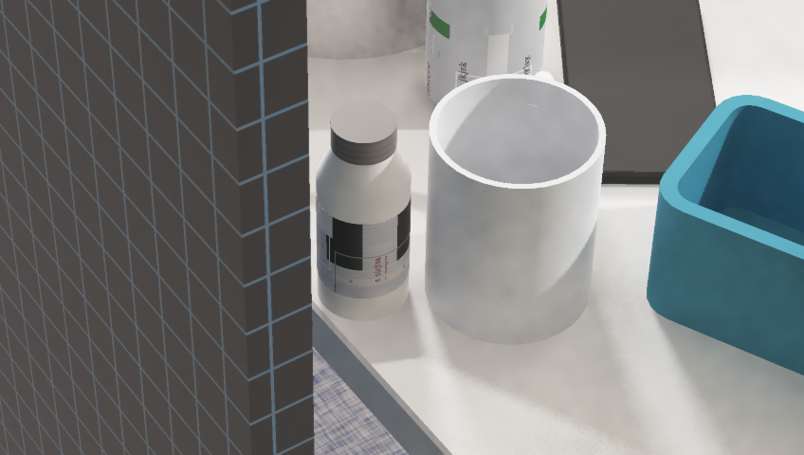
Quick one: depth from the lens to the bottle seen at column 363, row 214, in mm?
1008

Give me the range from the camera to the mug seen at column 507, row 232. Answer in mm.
996

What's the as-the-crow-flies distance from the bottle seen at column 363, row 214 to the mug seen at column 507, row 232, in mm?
66

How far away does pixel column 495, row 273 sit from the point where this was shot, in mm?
1014

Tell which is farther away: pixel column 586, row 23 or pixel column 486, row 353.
pixel column 586, row 23

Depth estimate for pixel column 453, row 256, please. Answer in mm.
1021

